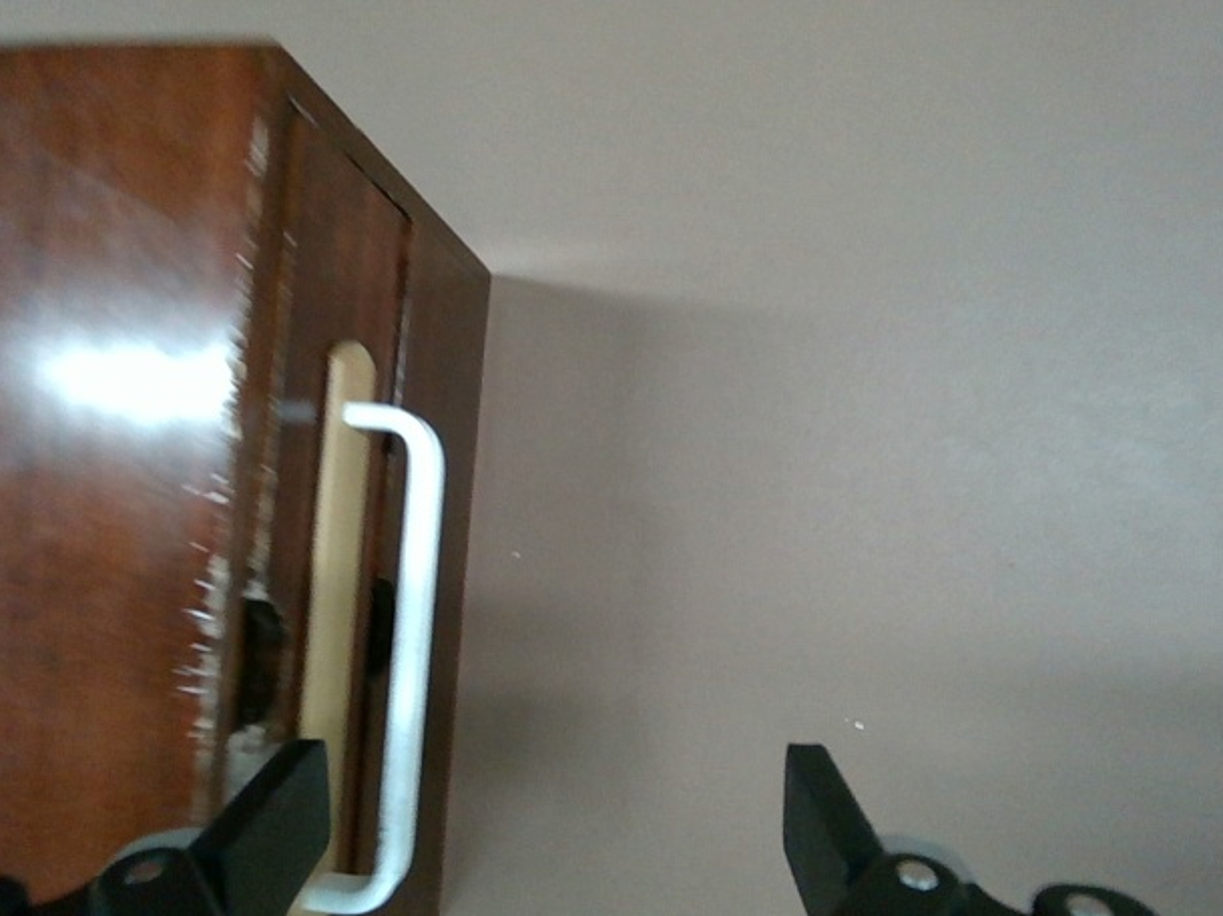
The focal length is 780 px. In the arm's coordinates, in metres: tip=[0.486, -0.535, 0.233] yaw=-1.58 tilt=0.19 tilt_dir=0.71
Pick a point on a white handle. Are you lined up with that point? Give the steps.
White handle: pixel (338, 892)
Going straight down, the gripper lands at: (645, 638)
Offset right in the image ≈ -0.088 m
Offset up in the image ≈ -0.061 m
Image right, in the arm's axes = (cos(yaw), sin(yaw)) = (cos(-1.58), sin(-1.58)) = (-0.009, -1.000)
Image up, in the arm's axes = (-sin(yaw), cos(yaw)) = (1.000, -0.009)
Move = offset right × image right + offset up × image up = -0.088 × (-0.009, -1.000) + (-0.061) × (1.000, -0.009) = (-0.060, 0.089) m
Goal = tip + move = (0.486, -0.535) + (-0.060, 0.089) = (0.426, -0.446) m
Length of the move = √((-0.060)² + 0.089²) = 0.107 m
Lined up (within 0.02 m)? 0.107 ≥ 0.02, so no
